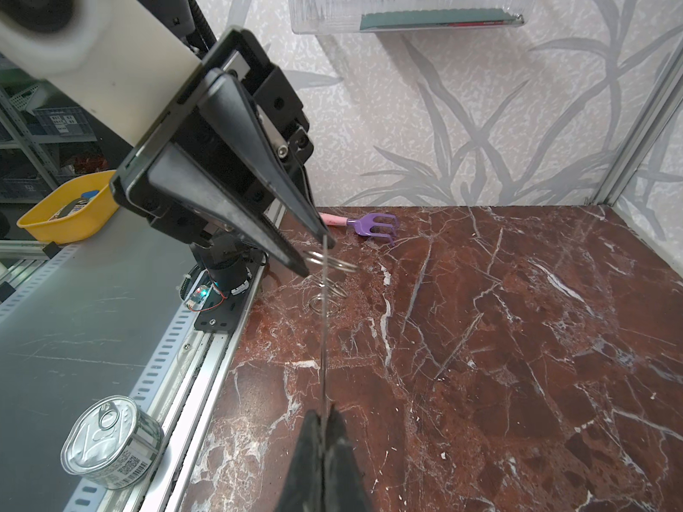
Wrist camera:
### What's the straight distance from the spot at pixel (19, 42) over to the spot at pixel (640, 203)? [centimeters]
around 89.3 centimeters

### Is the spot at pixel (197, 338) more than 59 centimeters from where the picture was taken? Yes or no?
no

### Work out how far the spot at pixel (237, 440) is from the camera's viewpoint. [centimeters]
around 34.8 centimeters

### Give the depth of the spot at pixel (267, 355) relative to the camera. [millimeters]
around 430 millimeters

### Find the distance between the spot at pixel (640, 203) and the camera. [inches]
around 25.0 inches

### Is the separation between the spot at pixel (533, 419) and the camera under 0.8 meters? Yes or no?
yes

